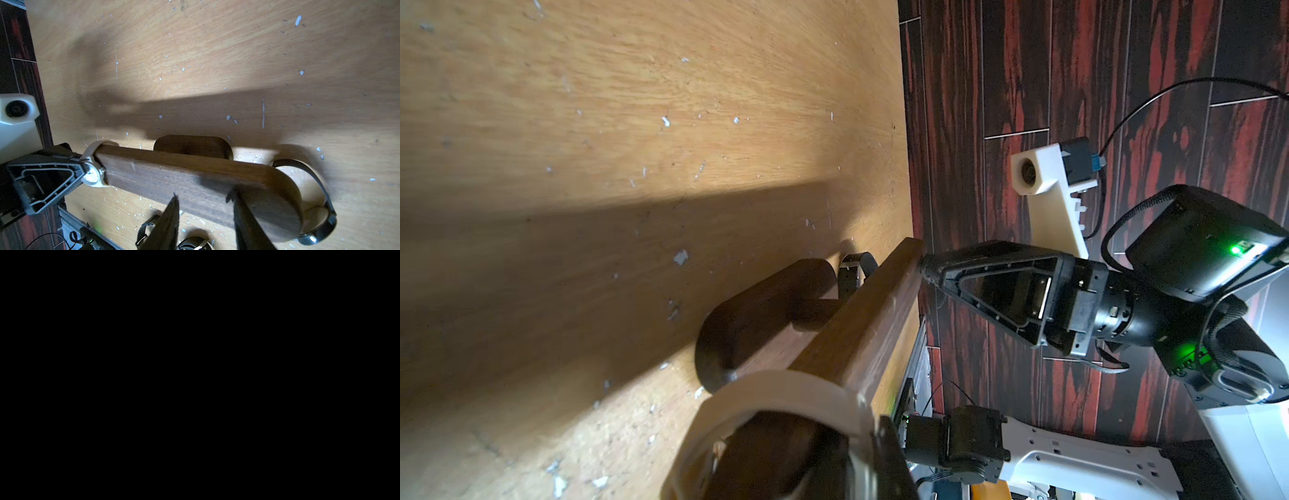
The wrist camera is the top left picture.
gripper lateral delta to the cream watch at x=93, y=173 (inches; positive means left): 5.3
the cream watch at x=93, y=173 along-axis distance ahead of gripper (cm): 6.4
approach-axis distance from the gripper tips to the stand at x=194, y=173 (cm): 1.3
